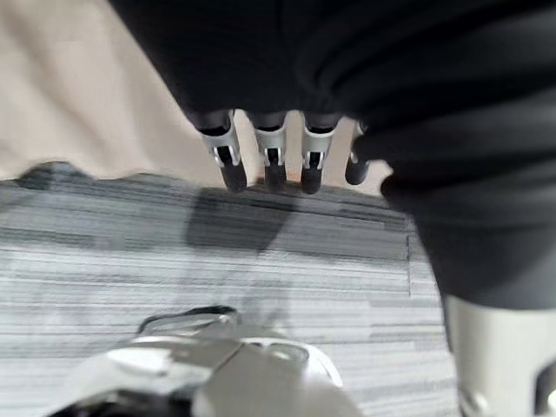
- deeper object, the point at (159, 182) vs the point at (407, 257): the point at (407, 257)
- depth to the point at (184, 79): 0.079 m
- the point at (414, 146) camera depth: 0.061 m
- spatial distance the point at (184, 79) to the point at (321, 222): 0.676 m
